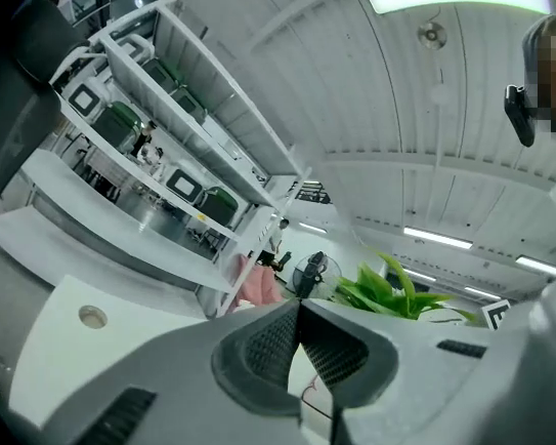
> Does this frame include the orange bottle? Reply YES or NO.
NO
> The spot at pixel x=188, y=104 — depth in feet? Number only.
2.7
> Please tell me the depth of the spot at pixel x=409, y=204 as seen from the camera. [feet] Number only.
7.0
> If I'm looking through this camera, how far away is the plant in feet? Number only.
0.5
